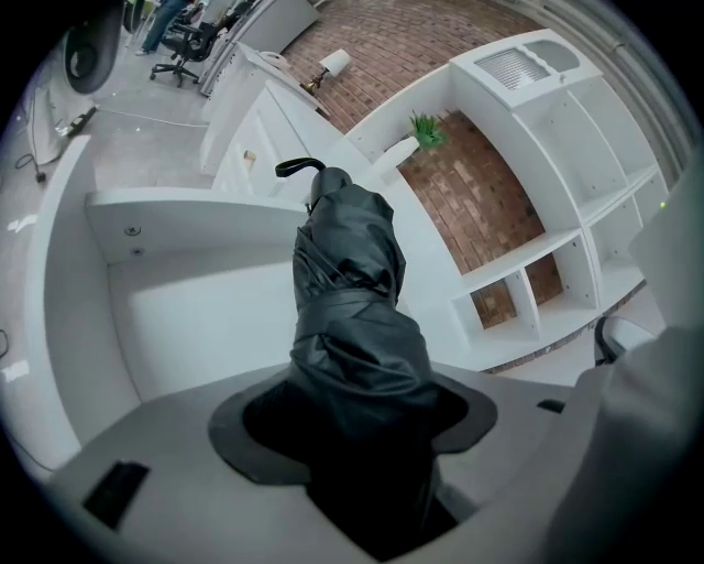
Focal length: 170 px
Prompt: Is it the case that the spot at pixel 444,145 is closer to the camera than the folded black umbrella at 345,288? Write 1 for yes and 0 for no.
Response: 0

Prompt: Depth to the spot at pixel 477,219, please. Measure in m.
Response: 0.624 m.

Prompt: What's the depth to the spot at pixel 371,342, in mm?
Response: 76 mm.

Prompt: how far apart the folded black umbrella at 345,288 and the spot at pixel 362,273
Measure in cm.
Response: 1.2 cm.

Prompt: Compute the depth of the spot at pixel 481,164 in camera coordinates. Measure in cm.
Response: 55.2 cm.

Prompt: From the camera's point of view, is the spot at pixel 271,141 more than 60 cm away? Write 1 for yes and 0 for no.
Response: 0

